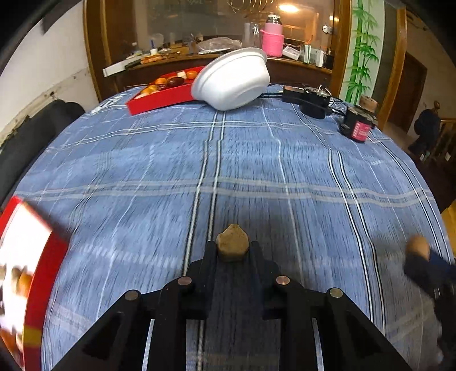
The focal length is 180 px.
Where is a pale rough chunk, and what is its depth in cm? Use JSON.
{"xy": [231, 242], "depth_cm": 11.3}
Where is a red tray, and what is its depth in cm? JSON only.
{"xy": [179, 94], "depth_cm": 28.7}
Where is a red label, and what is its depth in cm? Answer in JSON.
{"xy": [361, 129], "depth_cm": 22.3}
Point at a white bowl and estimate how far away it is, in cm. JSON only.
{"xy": [235, 79], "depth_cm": 20.6}
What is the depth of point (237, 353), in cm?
8.2
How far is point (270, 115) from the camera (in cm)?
28.1
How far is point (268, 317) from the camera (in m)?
0.062
